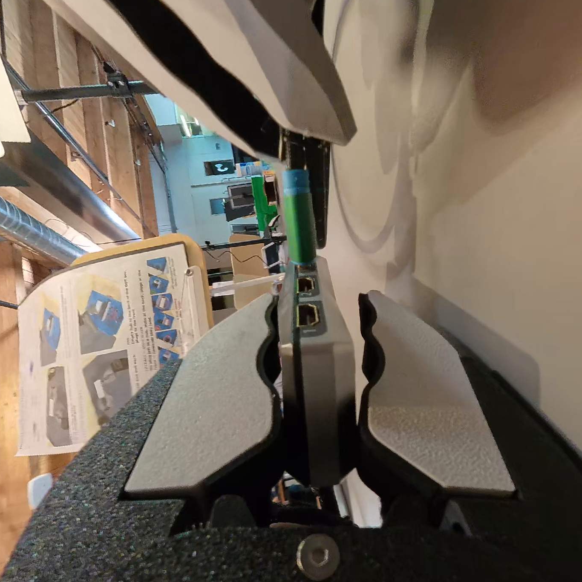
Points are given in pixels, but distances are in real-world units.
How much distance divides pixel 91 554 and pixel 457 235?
108 millimetres

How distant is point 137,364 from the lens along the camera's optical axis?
0.530 metres

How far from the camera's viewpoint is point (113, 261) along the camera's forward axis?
57.2 cm

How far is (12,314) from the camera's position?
10.634 feet

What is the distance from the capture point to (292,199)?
12.3cm

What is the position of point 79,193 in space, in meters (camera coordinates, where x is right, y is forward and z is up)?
(-2.136, 3.860, 0.964)

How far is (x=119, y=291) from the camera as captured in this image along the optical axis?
560 mm

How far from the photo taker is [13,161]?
3093mm

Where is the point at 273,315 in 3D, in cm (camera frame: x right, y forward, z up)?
(-0.5, 11.8, -0.9)

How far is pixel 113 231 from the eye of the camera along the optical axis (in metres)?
4.560

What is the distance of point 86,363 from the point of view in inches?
21.69

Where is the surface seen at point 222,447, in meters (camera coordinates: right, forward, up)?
(-0.014, 0.068, -0.032)

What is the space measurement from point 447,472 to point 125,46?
158mm

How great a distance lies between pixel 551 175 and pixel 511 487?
0.194ft

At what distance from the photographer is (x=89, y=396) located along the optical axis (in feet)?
1.765
